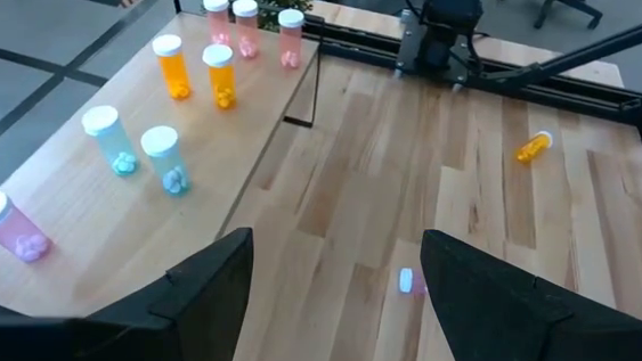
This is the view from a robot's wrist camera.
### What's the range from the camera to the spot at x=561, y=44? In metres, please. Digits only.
2.275

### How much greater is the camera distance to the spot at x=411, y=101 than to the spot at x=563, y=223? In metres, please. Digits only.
0.132

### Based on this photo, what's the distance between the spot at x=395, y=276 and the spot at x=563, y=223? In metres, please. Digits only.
0.255

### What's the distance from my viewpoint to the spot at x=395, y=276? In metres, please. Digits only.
0.442

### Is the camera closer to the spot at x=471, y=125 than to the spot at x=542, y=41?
yes

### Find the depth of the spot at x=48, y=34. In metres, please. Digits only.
2.027

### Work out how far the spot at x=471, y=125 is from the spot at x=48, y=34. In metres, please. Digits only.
2.394

